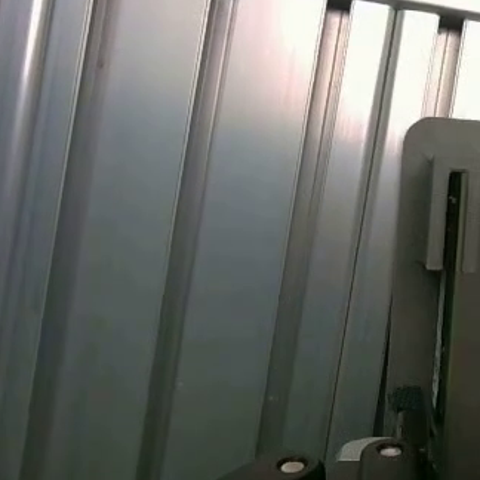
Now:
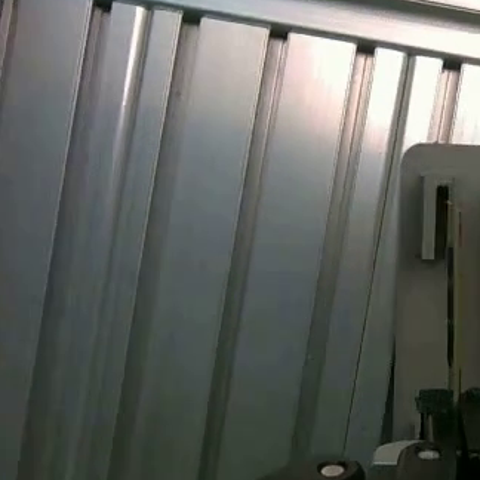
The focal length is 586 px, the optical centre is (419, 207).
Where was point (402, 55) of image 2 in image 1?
[387, 9]
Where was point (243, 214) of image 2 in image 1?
[182, 215]
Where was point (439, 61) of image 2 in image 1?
[434, 17]
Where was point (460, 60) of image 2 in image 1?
[462, 15]
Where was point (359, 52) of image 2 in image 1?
[331, 6]
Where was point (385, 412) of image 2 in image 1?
hidden
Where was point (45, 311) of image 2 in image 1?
out of view
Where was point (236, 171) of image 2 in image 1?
[172, 159]
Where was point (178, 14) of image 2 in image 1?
out of view
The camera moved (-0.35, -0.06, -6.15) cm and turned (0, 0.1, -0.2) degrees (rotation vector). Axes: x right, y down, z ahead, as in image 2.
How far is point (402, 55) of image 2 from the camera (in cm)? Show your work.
Same point in image 1: (387, 9)
Lens distortion: small
With the camera's turn undone = (387, 9) rotated by (0, -0.1, 0.2) degrees = (387, 9)
Disparity in y = 9 − 55 = -46 px
Pixels from centre = 9 − 207 = -198 px
Depth = (focal length × move down − pixels from centre × move ahead) / disparity = (586 × (-0.06) − (-198) × (-6.15)) / (-46) = (-35.16 − 1217.7) / (-46) = -1252.86 / (-46) = 27.2 cm
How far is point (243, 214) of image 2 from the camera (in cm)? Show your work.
Same point in image 1: (182, 215)
Lens distortion: small
With the camera's turn undone = (182, 215) rotated by (0, -0.1, 0.2) degrees = (181, 214)
Disparity in x = 181 − 243 = -62 px
Pixels from centre = 181 − 419 = -238 px
Depth = (focal length × move right − pixels from centre × move ahead) / disparity = (586 × (-0.35) − (-238) × (-6.15)) / (-62) = (-205.1 − 1463.7) / (-62) = -1668.8 / (-62) = 26.9 cm
